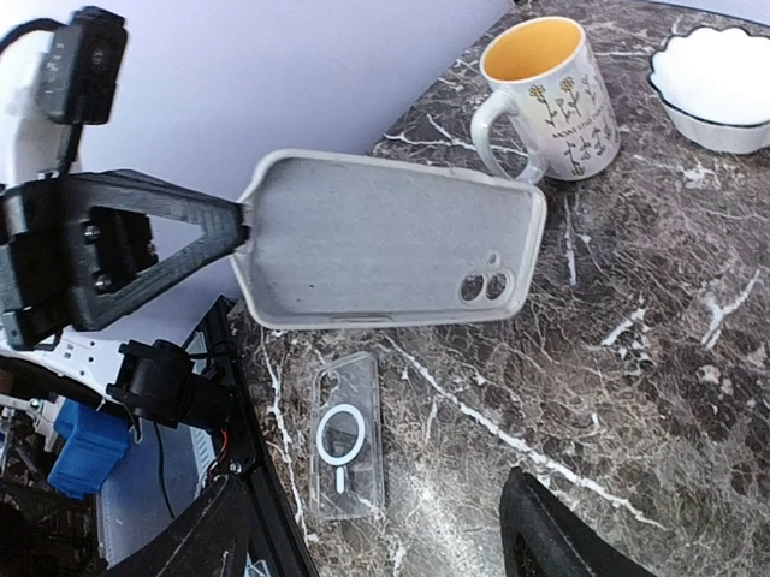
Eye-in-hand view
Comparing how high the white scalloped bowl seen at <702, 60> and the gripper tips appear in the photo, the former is higher.
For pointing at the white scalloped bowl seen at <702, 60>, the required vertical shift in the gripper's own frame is up.
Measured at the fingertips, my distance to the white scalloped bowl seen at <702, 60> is 434 mm.
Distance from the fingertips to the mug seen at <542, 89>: 269 mm.
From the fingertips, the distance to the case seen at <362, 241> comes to 109 mm.
